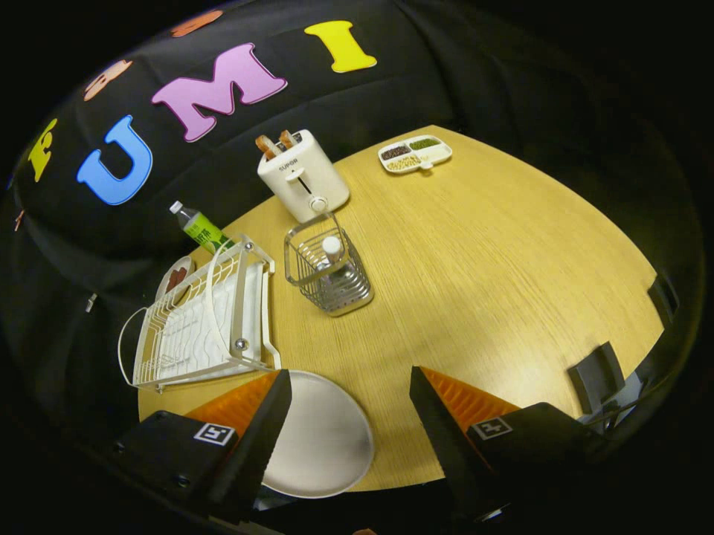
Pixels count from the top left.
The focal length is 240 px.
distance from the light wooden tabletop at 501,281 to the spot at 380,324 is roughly 5.8in
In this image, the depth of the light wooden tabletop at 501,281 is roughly 9.2in.
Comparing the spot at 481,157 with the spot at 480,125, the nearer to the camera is the spot at 481,157.
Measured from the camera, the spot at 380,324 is 10.4in away.
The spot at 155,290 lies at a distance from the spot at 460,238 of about 46.4in.
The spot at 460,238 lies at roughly 11.6in from the camera.
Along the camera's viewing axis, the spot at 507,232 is 10.6in out.
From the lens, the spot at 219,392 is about 11.5in away.
